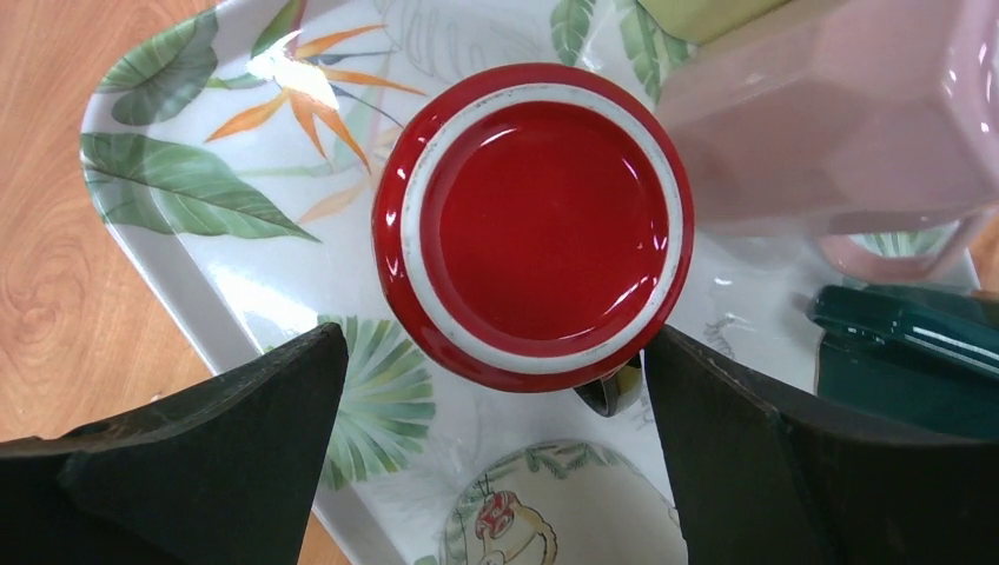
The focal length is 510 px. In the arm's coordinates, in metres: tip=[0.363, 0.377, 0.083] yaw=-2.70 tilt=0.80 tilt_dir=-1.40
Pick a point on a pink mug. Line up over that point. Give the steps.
Pink mug: pixel (827, 111)
Where the gripper would land: (474, 340)
Offset right in the picture: about 0.090 m
Offset up in the picture: about 0.064 m
Picture right, in the arm's axes = (cos(yaw), sin(yaw)) = (cos(-2.70), sin(-2.70)) = (-0.904, -0.427)
Picture up, in the arm's axes = (-sin(yaw), cos(yaw)) = (0.427, -0.904)
Move = offset right * picture right + offset up * picture up = 0.090 * (-0.904, -0.427) + 0.064 * (0.427, -0.904) = (-0.054, -0.096) m
Goal = tip + move = (0.363, 0.377) + (-0.054, -0.096) = (0.309, 0.281) m
Length of the move = sqrt((-0.054)^2 + (-0.096)^2) = 0.110 m
Lined up before the move (within 0.02 m)? 0.110 >= 0.02, so no
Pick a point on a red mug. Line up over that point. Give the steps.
Red mug: pixel (531, 217)
Where the gripper would land: (474, 340)
Offset right in the picture: about 0.009 m
Offset up in the picture: about 0.036 m
Picture right, in the arm's axes = (cos(yaw), sin(yaw)) = (cos(-2.70), sin(-2.70)) = (-0.904, -0.427)
Picture up, in the arm's axes = (-sin(yaw), cos(yaw)) = (0.427, -0.904)
Move = offset right * picture right + offset up * picture up = 0.009 * (-0.904, -0.427) + 0.036 * (0.427, -0.904) = (0.007, -0.036) m
Goal = tip + move = (0.363, 0.377) + (0.007, -0.036) = (0.370, 0.341) m
Length of the move = sqrt(0.007^2 + (-0.036)^2) = 0.037 m
Lined up before the move (within 0.02 m)? 0.037 >= 0.02, so no
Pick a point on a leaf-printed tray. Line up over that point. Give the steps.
Leaf-printed tray: pixel (251, 111)
Where the gripper would land: (474, 340)
Offset right in the picture: about -0.068 m
Offset up in the picture: about 0.075 m
Picture right, in the arm's axes = (cos(yaw), sin(yaw)) = (cos(-2.70), sin(-2.70)) = (-0.904, -0.427)
Picture up, in the arm's axes = (-sin(yaw), cos(yaw)) = (0.427, -0.904)
Move = offset right * picture right + offset up * picture up = -0.068 * (-0.904, -0.427) + 0.075 * (0.427, -0.904) = (0.093, -0.039) m
Goal = tip + move = (0.363, 0.377) + (0.093, -0.039) = (0.456, 0.338) m
Length of the move = sqrt(0.093^2 + (-0.039)^2) = 0.101 m
Lined up before the move (within 0.02 m)? 0.101 >= 0.02, so no
